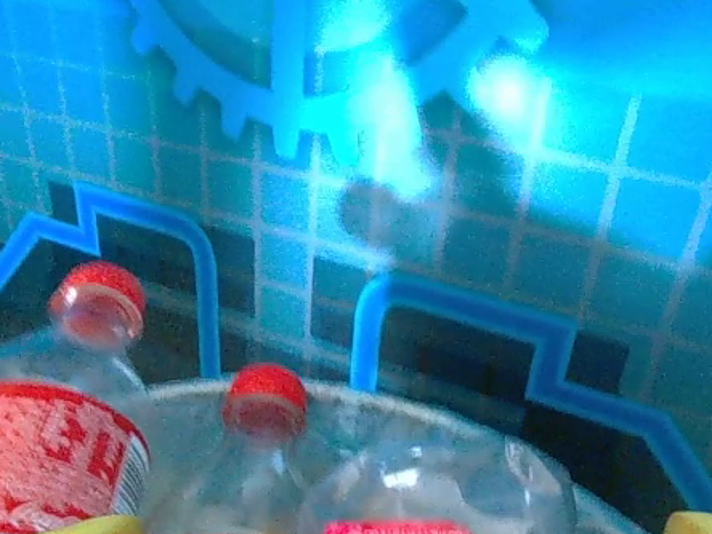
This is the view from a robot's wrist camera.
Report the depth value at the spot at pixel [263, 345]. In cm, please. 39.9 centimetres
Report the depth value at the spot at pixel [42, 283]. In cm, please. 49.2 centimetres
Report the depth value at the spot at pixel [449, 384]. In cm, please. 34.0 centimetres
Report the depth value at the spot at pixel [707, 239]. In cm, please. 25.4 centimetres
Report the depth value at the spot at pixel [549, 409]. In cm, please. 31.6 centimetres
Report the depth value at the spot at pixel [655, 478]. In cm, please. 29.8 centimetres
